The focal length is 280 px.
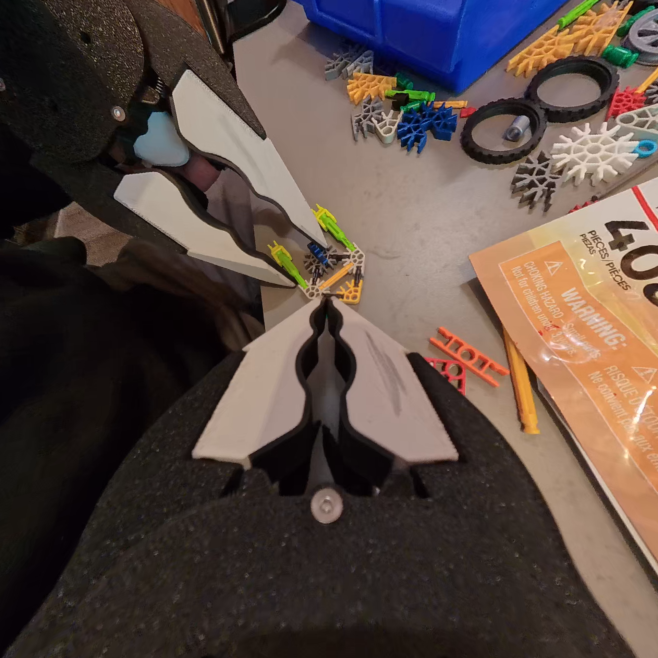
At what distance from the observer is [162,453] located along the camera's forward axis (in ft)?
0.210

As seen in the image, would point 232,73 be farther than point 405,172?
Yes

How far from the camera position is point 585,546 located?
4.33 inches

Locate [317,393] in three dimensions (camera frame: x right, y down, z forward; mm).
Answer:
(-6, 37, 159)

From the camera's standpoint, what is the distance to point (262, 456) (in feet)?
0.209

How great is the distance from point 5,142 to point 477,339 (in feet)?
1.115

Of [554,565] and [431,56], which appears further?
[431,56]

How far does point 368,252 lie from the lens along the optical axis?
17.6cm

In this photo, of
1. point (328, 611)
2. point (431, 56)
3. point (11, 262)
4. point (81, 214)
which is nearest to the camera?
point (328, 611)

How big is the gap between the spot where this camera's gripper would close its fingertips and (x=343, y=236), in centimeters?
5.2

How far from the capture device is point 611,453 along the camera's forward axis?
0.110 m

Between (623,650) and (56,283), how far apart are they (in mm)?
298

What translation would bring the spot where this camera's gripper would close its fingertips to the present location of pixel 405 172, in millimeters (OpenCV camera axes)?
(51, -90, 33)

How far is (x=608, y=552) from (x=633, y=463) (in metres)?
0.036

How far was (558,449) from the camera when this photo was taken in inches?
4.79

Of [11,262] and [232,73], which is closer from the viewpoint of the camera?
[11,262]

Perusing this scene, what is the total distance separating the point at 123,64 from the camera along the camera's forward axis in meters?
0.116

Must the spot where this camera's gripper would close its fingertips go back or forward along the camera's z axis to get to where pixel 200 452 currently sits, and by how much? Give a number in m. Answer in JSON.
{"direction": "back", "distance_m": 0.088}

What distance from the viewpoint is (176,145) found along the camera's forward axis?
153 millimetres

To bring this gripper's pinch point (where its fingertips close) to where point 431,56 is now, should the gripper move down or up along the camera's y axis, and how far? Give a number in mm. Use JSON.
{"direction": "up", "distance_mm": 148}

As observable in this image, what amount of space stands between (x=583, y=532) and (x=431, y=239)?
0.153m

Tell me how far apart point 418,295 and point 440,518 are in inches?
4.95

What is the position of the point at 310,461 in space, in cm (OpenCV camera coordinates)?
(-1.0, 7.2, 14.9)

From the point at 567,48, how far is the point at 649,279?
0.519 feet

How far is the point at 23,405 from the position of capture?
135mm

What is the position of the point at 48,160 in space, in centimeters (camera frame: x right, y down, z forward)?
(-13.0, -7.8, 12.8)

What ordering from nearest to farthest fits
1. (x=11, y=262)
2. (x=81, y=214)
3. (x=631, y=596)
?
(x=631, y=596), (x=11, y=262), (x=81, y=214)
